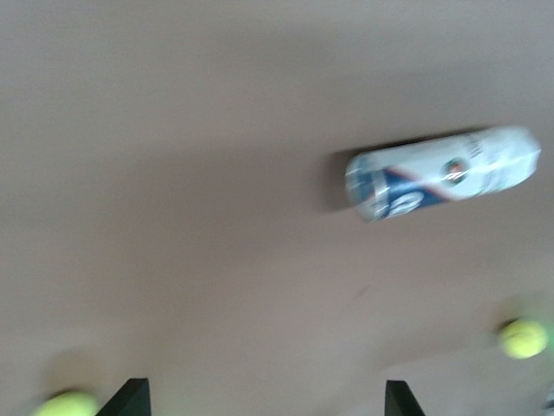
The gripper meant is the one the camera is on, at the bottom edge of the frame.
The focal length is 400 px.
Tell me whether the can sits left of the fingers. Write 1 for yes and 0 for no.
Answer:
0
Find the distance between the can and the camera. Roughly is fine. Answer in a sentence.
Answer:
Its depth is about 431mm.
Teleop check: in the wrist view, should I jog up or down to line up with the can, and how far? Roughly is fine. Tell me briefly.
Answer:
Should be 124mm up.
